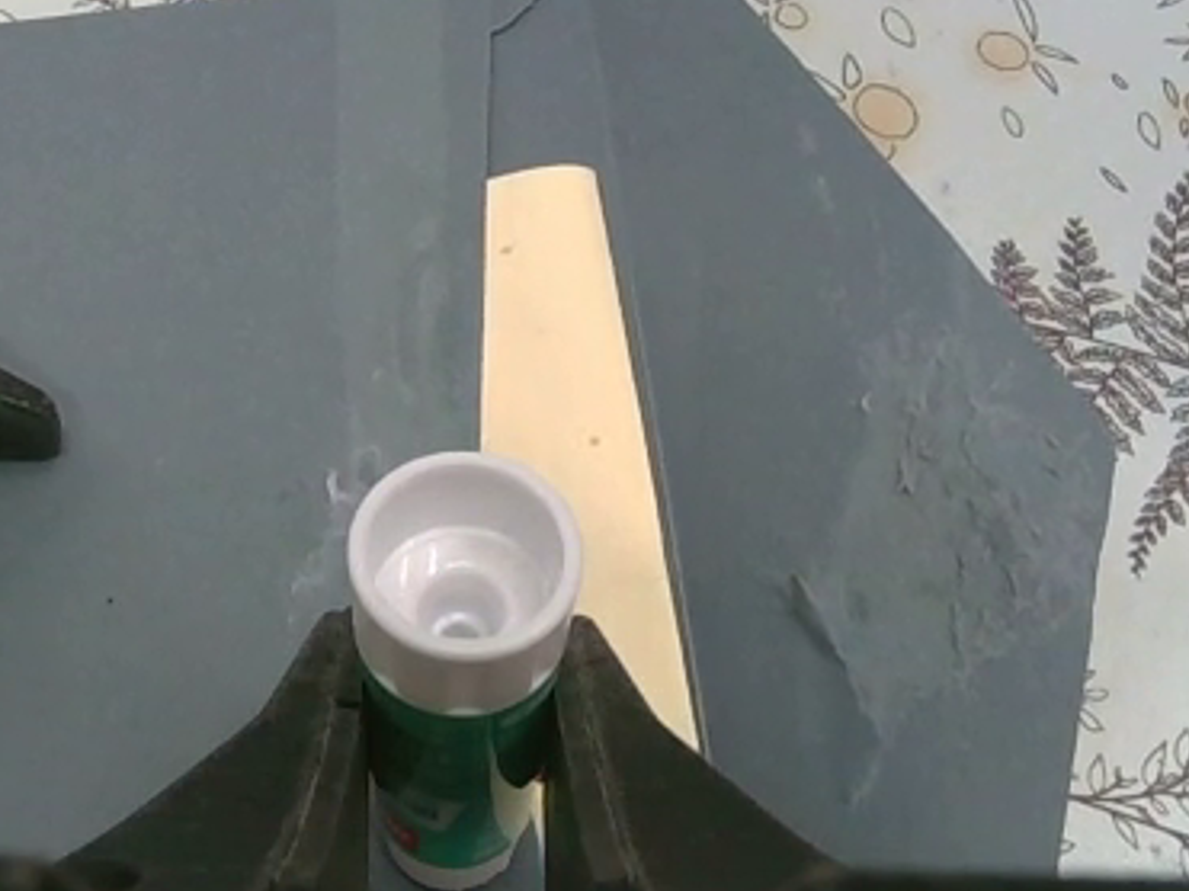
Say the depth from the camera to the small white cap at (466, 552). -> The estimated depth of the small white cap at (466, 552) from the camera is 4.3 inches.
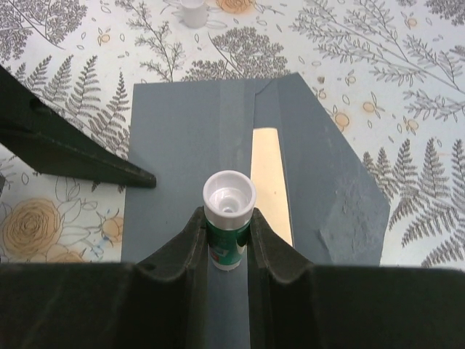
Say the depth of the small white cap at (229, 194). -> The estimated depth of the small white cap at (229, 194) from the camera is 4.2 inches.
